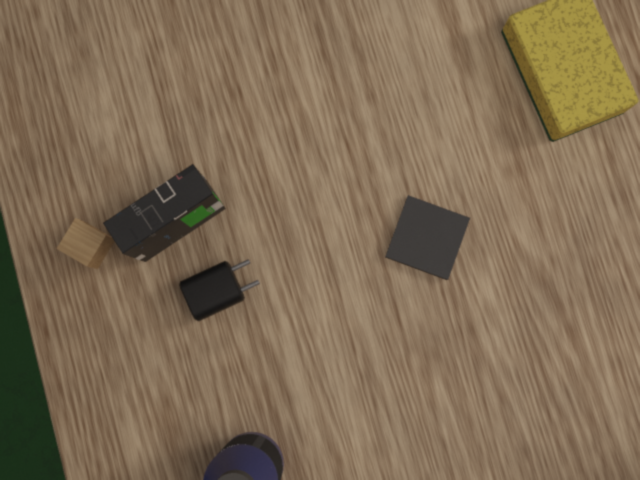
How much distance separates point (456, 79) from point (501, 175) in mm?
93

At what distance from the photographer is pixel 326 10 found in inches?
27.29

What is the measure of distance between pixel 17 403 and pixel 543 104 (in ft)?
3.902

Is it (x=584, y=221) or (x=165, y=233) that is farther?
(x=584, y=221)

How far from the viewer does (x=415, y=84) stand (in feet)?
2.246

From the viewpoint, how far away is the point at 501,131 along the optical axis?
2.226 feet

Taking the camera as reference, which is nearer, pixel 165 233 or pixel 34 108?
pixel 165 233

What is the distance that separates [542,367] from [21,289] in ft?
1.461

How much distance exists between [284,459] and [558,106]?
14.51 inches

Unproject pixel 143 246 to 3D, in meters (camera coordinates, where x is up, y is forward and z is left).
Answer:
(-0.005, 0.615, 0.138)

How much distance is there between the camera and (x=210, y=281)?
2.108 ft

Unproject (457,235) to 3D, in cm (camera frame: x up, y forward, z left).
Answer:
(0.4, 65.9, -11.6)

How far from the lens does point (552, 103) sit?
646 mm

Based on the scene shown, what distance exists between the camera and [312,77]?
2.252ft

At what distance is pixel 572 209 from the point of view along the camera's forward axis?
670 millimetres

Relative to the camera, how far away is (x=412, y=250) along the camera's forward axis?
659 millimetres

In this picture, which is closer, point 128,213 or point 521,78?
point 128,213
